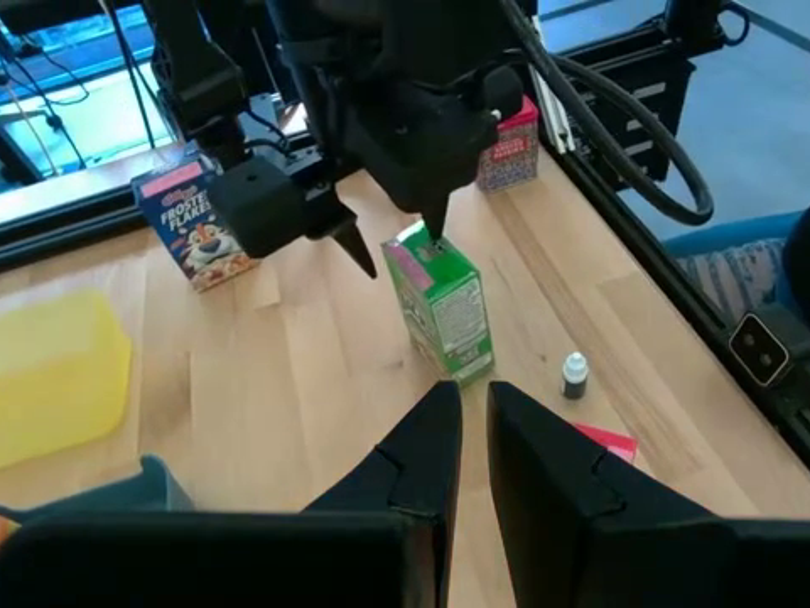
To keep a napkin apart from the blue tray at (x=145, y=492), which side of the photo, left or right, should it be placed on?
right

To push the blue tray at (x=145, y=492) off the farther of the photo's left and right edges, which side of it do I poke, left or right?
left

